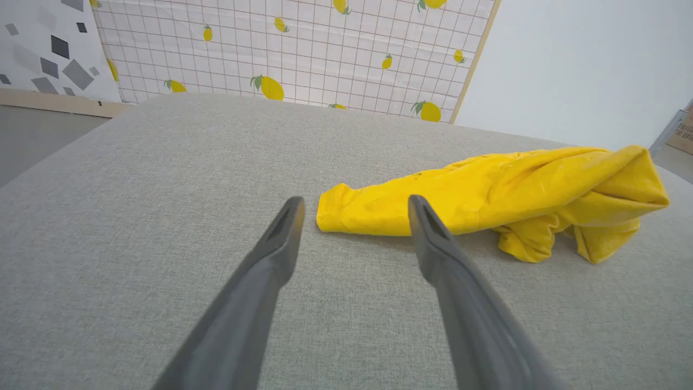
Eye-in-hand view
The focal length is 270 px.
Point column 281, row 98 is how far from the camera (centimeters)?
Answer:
94.5 centimeters
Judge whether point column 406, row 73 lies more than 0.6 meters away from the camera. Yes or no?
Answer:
yes
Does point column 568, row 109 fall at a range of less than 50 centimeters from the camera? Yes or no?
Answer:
no
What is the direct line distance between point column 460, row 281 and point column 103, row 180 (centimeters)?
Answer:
31.5 centimeters
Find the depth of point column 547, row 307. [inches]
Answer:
7.9 inches
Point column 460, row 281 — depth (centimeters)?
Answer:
6.8 centimeters
